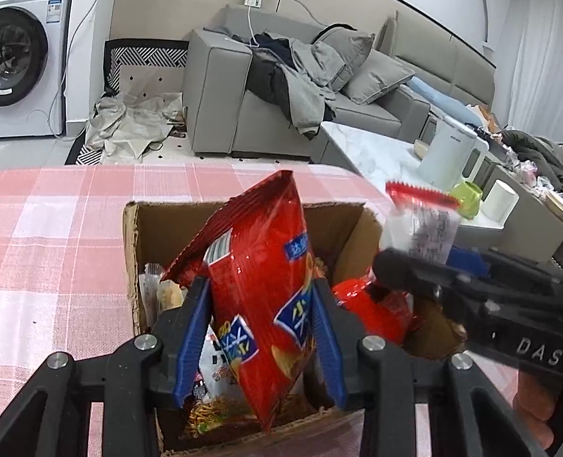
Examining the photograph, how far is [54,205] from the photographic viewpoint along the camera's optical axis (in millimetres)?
345

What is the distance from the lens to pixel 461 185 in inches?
37.21

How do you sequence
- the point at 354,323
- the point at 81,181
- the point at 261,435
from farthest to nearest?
1. the point at 81,181
2. the point at 261,435
3. the point at 354,323

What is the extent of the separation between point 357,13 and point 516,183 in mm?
2175

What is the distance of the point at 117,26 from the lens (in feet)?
5.595

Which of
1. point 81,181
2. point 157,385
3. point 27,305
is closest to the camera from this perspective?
point 157,385

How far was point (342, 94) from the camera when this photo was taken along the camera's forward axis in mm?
1996

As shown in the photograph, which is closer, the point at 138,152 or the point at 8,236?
the point at 8,236

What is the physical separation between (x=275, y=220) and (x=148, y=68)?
8.157 ft

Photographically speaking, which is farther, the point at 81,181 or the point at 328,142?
the point at 328,142

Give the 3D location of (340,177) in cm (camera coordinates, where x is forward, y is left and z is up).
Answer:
(56.8, -11.5, 9.7)

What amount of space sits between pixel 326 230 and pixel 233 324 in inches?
7.23

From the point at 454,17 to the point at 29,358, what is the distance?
4.156m

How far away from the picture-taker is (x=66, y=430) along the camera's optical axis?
0.136ft

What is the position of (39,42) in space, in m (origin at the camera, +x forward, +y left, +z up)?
(0.970, 1.266, 0.962)

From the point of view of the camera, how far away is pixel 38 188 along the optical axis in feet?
1.174

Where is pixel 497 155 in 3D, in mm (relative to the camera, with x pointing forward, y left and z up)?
(1368, -1246, 387)

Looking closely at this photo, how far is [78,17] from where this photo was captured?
3.396 ft

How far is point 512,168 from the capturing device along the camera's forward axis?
4.036 ft

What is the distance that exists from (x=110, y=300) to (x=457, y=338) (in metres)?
0.332

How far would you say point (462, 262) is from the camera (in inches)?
5.97

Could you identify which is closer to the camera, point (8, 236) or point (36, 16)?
point (8, 236)

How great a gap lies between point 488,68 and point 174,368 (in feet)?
14.674
